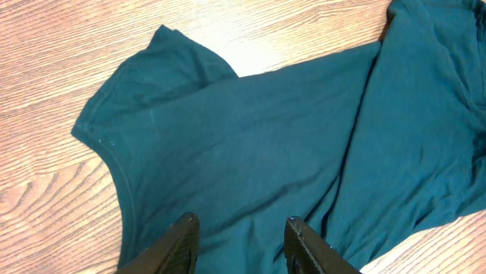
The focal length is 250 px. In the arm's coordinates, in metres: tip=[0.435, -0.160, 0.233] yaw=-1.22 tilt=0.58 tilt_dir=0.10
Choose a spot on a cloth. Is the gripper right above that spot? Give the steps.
Cloth: at (336, 140)
Going straight down, the gripper lands at: (214, 181)
Gap right in the picture ≈ 0.178 m
Gap up in the picture ≈ 0.059 m
Picture right, in the arm's axes = (cos(yaw), sin(yaw)) = (cos(-1.22), sin(-1.22)) = (0.344, -0.939)
Picture up, in the arm's axes = (-sin(yaw), cos(yaw)) = (0.939, 0.344)
Move = gap right × picture right + gap up × picture up = 0.178 × (0.344, -0.939) + 0.059 × (0.939, 0.344) = (0.117, -0.147) m
Target = tip + move = (0.435, -0.160) + (0.117, -0.147) = (0.552, -0.307) m
Distance to move = √(0.117² + (-0.147)²) = 0.188 m
Lined up (within 0.02 m)? 0.188 ≥ 0.02, so no
